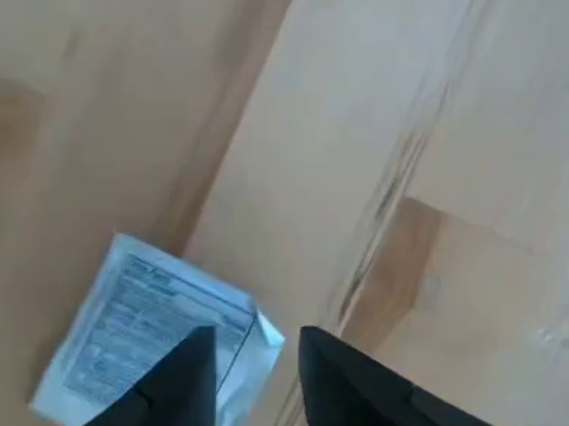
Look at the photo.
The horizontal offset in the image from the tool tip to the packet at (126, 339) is 0.03m left.
